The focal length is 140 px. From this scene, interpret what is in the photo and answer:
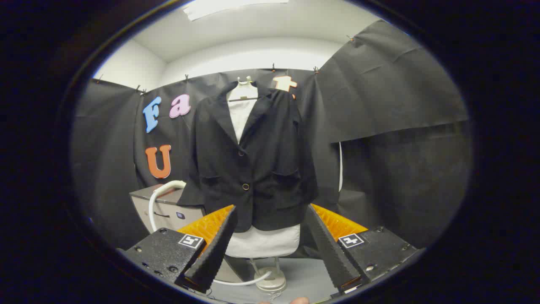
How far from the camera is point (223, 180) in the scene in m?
0.424

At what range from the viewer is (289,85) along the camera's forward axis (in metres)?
0.954

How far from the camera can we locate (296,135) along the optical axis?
48.4cm

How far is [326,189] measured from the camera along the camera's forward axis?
3.030 feet

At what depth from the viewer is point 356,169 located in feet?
2.537

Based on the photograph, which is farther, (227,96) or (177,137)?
(177,137)

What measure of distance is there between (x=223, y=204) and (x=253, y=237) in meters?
0.184

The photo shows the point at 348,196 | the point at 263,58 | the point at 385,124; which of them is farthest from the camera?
the point at 263,58

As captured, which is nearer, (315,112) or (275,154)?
(275,154)

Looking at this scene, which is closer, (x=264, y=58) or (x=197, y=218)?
(x=197, y=218)

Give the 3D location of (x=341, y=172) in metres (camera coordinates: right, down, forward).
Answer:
(0.519, 0.165, 0.951)

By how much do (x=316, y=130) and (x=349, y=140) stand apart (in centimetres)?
26.3

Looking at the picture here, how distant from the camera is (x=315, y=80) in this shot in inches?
38.02

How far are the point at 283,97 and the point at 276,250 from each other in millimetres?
707

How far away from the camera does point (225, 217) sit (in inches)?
4.49

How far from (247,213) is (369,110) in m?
0.720

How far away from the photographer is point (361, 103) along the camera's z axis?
1.763 feet

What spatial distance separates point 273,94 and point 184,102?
0.832m

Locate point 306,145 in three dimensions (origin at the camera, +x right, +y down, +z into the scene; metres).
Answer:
(0.126, -0.038, 0.509)

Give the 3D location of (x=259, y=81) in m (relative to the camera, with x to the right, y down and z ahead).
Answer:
(-0.117, -0.664, 0.943)

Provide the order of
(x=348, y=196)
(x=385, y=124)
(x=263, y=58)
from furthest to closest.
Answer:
(x=263, y=58) > (x=348, y=196) > (x=385, y=124)

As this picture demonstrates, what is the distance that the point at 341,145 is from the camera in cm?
93.4

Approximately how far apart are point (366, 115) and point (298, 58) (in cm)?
99.7
